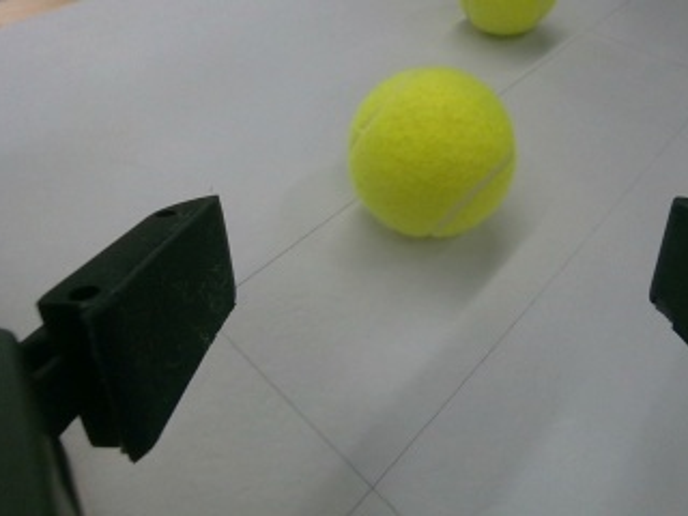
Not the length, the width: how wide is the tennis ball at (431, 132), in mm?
61 mm

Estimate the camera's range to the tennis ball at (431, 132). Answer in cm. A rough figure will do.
16 cm

